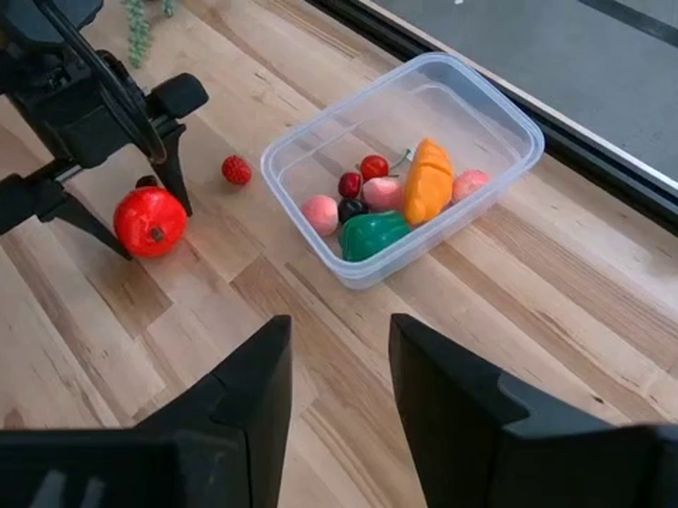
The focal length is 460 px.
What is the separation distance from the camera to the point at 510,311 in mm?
359

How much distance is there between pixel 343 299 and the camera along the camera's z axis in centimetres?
36.9

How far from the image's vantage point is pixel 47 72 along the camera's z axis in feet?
0.924

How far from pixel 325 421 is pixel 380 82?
0.834 ft

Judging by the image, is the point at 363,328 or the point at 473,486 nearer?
the point at 473,486

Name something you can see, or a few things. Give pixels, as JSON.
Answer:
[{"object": "tub", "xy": [408, 161]}]

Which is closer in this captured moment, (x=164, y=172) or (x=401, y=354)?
(x=401, y=354)

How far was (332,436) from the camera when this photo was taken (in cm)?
32.7

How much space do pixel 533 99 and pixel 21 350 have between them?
497 millimetres

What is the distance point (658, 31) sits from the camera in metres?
1.710

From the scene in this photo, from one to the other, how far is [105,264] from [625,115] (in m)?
1.703

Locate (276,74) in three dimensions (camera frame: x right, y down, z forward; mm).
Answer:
(-66, -188, 473)

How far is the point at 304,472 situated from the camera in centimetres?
31.8

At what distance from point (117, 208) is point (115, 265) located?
0.198 ft

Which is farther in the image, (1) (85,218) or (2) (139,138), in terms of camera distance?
(1) (85,218)

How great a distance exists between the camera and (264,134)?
1.447ft

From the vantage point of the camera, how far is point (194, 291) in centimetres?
37.8

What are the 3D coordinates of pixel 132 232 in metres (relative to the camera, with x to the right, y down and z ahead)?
(-0.166, -0.018, 0.354)
